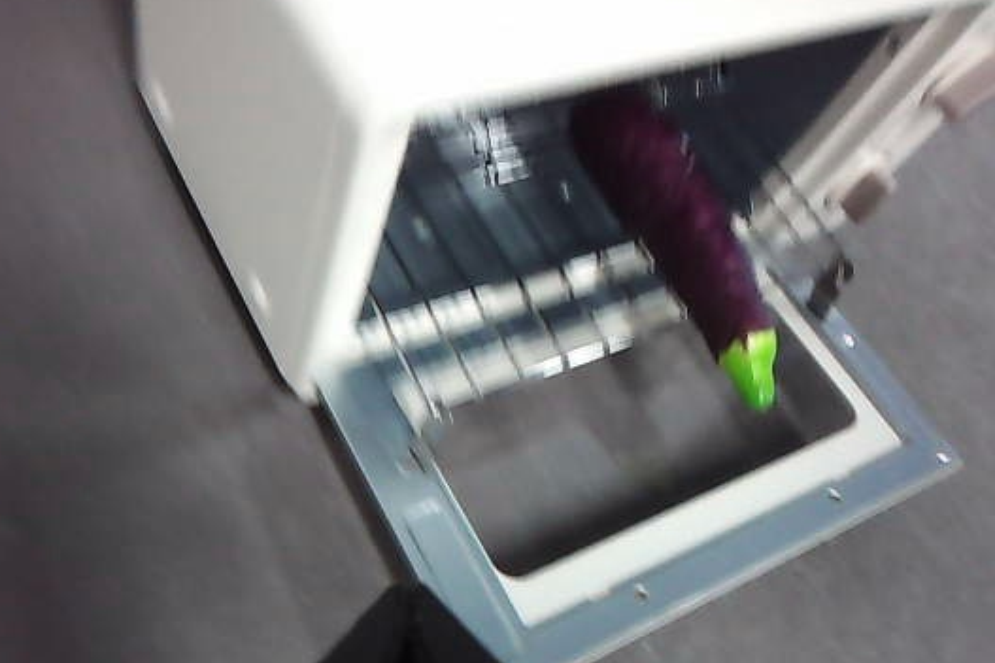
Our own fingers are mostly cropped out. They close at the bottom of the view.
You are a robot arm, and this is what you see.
Prompt: Must the end effector translate rightward to align with the oven located at [263, 140]?
Response: No.

Prompt: how far ahead of the gripper tips is the eggplant located at [676, 203] along its axis
Report lengths in m. Reply in plain English.
Response: The eggplant located at [676, 203] lies ahead of the gripper tips, along the gripper axis, by 0.280 m.

Prompt: How far should the hand move laterally to line up with the eggplant located at [676, 203] (m)? Reply in plain English.
Response: To line the gripper up with the eggplant located at [676, 203], it needs to move 0.116 m to the right.

Prompt: How far does the hand have to reach forward to get level with the oven located at [263, 140] (m)? Reply in plain English.
Response: The forward offset of the oven located at [263, 140] from the gripper's fingertips along the tool axis is 0.225 m.

Prompt: The eggplant located at [676, 203]: how far above or below the gripper axis, as the wrist camera sees it (m)? Reply in plain English.
Response: In the tool frame, the up-or-down offset from the tool line to the eggplant located at [676, 203] is 0.037 m up.

